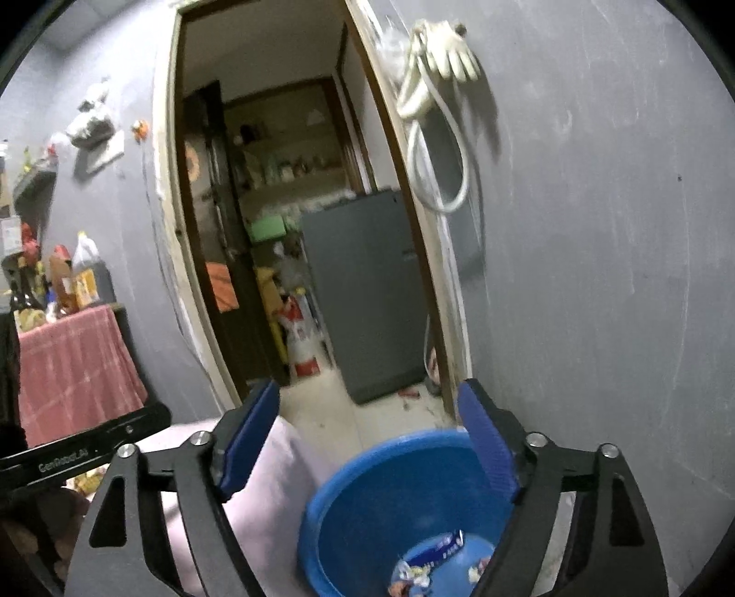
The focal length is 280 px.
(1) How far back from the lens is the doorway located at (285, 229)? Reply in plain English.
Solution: The photo places the doorway located at (285, 229) at a depth of 174.5 centimeters.
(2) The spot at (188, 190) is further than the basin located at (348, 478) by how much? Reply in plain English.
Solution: From the camera, the spot at (188, 190) is more distant than the basin located at (348, 478) by 38.1 centimeters.
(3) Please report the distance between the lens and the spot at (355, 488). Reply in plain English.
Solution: Measured from the camera, the spot at (355, 488) is 32.7 centimeters away.
